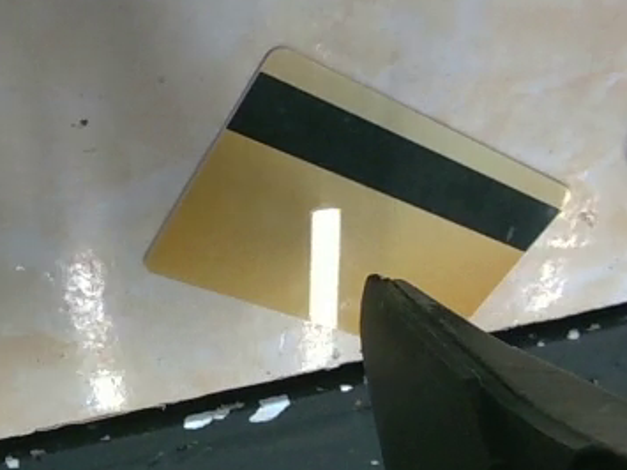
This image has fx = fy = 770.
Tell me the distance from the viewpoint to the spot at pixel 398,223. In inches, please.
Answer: The depth is 6.8 in.
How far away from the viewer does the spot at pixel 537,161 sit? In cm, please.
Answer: The camera is 17.7 cm from the spot at pixel 537,161.
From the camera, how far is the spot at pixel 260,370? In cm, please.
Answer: Maybe 18.5 cm.
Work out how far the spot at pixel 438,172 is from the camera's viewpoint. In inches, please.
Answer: The spot at pixel 438,172 sits about 6.6 in away.
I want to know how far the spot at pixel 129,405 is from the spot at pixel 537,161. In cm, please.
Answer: Straight line: 10.7 cm.
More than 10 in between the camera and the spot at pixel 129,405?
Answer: no
